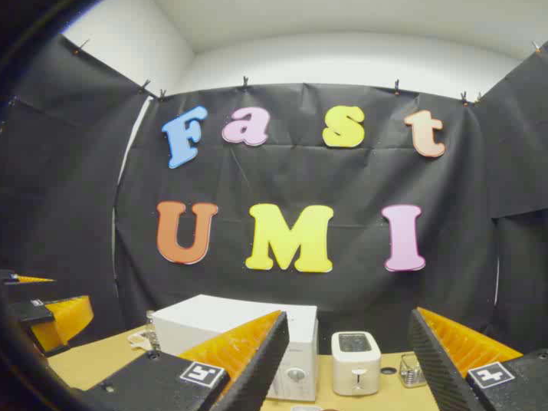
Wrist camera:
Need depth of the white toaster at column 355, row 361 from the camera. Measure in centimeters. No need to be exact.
46 centimeters.

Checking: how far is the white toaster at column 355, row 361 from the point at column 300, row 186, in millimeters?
783 millimeters.

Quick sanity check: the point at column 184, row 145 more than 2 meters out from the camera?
No.

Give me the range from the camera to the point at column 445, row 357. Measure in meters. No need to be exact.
0.07 meters.

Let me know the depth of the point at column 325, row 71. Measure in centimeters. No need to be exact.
129 centimeters.

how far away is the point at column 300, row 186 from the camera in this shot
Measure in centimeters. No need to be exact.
104 centimeters.

